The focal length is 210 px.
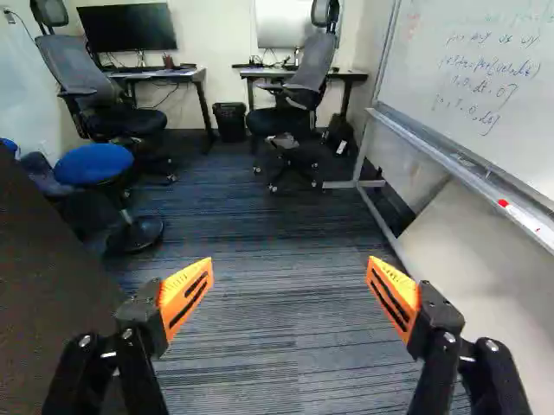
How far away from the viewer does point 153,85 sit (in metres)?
2.368

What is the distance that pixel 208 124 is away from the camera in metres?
2.533

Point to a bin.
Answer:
[231,121]

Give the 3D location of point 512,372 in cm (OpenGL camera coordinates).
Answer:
(9.7, -6.7, -8.3)

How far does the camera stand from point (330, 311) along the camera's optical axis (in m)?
1.006

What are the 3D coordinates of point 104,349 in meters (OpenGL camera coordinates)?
(-0.091, -0.067, -0.102)

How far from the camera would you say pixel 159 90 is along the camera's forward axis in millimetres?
2406

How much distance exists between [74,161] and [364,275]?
1542 mm

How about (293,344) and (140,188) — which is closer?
(293,344)

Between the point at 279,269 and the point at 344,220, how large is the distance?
635mm

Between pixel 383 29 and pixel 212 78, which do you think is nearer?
pixel 383 29

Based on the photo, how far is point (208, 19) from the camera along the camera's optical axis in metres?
1.998

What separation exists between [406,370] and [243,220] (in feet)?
3.941

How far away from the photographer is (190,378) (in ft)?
2.627

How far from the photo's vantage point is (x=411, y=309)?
119 mm

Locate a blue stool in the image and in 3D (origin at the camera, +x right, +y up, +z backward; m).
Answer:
[96,165], at (-0.874, 0.233, -0.952)

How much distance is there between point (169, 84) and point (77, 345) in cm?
302.8

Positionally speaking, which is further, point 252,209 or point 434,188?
point 252,209

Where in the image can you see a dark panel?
[39,286]

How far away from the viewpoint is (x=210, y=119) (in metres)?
2.642
